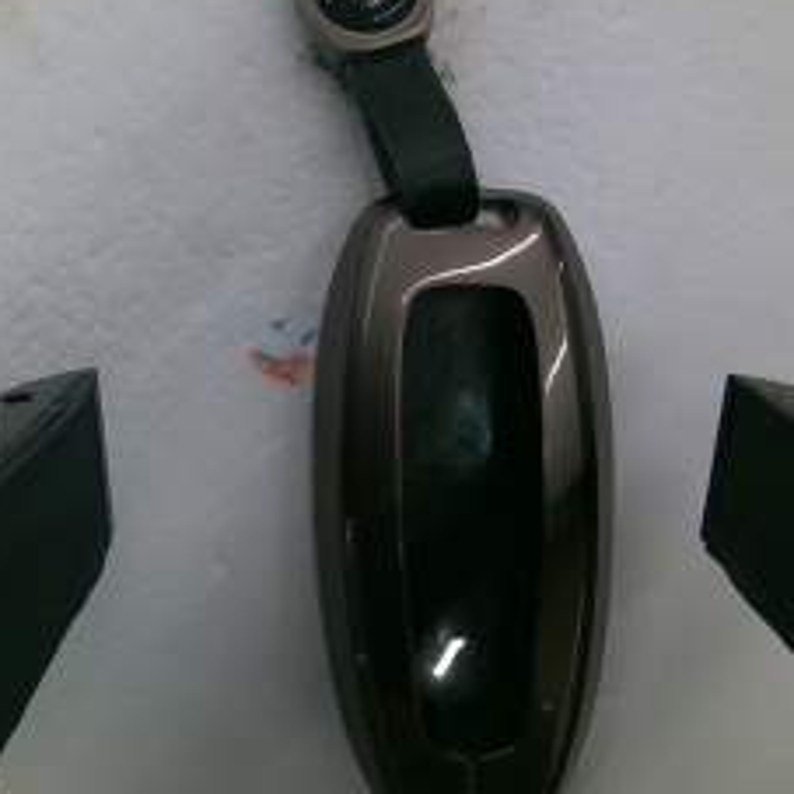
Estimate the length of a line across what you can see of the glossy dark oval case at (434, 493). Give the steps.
Real size ~ 3.9 cm
Edges: (316, 493), (610, 493)
Size in the image = 610 - 316 = 294 px
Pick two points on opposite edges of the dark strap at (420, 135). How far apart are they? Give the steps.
Real size ~ 1.3 cm
Edges: (374, 152), (456, 122)
Size in the image = sqrt((456 - 374)**2 + (152 - 122)**2) = 87 px
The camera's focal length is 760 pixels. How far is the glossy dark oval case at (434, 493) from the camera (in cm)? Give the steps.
Distance from the camera = focal length * real size / size in the image = 760 * 3.9 / 294 = 10.1 cm
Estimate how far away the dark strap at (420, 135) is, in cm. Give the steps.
Distance from the camera = focal length * real size / size in the image = 760 * 1.3 / 87 = 11.4 cm
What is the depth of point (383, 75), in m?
0.114
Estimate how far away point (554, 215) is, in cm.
10.7
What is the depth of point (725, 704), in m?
0.117
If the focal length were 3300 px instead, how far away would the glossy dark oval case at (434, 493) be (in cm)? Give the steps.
Distance from the camera = focal length * real size / size in the image = 3300 * 3.9 / 294 = 43.8 cm
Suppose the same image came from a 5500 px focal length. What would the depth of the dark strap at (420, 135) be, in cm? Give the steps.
Distance from the camera = focal length * real size / size in the image = 5500 * 1.3 / 87 = 82.2 cm
